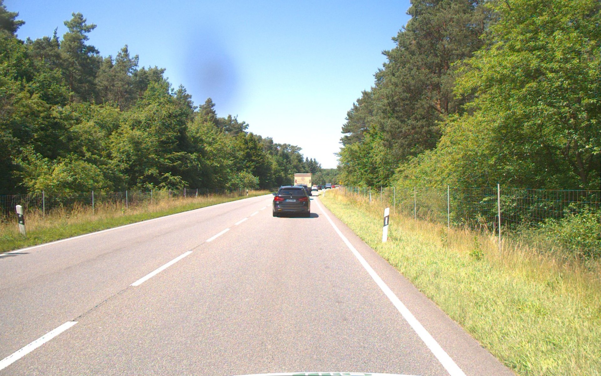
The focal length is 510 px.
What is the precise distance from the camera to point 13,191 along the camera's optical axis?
27922mm

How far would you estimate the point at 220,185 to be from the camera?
68945 mm

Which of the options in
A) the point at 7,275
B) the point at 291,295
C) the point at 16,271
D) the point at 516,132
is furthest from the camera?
the point at 516,132

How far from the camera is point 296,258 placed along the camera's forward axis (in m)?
10.9

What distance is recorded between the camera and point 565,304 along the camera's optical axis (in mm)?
6569

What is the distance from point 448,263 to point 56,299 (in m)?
6.65

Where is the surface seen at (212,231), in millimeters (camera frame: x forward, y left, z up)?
(16827, 3107, -1466)

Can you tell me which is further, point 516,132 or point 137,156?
point 137,156

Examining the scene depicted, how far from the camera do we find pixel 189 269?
9104 mm

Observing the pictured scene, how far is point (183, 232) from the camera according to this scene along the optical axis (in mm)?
16321

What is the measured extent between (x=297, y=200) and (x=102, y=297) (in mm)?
16808

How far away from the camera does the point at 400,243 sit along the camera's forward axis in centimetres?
1242

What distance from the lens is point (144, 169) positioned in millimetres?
49210

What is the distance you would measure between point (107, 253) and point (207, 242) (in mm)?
2975

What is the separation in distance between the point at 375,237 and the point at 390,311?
7789 millimetres

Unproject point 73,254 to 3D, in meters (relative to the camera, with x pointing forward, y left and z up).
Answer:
(11.05, 5.08, -1.45)

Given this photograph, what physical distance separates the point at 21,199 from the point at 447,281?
2677cm

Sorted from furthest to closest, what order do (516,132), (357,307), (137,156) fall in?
(137,156), (516,132), (357,307)

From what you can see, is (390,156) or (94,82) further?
(94,82)

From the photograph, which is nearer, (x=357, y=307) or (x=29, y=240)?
(x=357, y=307)

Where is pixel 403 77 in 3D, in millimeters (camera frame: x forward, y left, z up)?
(41381, -8012, 8378)

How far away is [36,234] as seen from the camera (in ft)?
46.3

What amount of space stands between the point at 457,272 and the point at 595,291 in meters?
2.18
